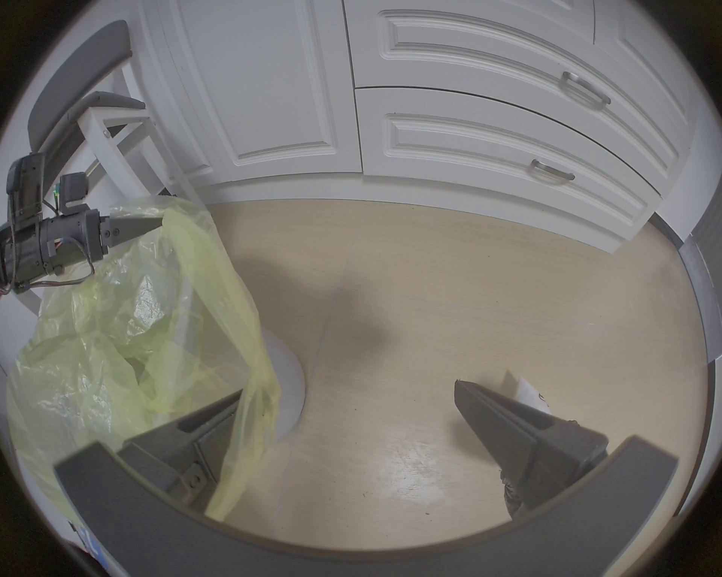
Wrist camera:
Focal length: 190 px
> Is the distance from the camera to point <477, 428> greater than the distance to point <338, 257>? Return JSON.
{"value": false}
> Identify whichever of point <521, 256> and point <289, 461> lies farther from the camera. Return JSON.
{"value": "point <521, 256>"}
> Using depth, how far is point <411, 326> from point <338, 257>, in centimetres? Return JSON.
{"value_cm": 19.9}
> Please determine whether point <455, 372> is closer to the camera than point <411, 326>. Return JSON.
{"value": true}
> Compute the depth of point <333, 242> in camera coordinates. Use centimetres. Return JSON.
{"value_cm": 41.8}
> How long would a straight line from point <333, 242> to point <521, 256> be, in centimetres? Return JSON.
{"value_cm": 42.3}
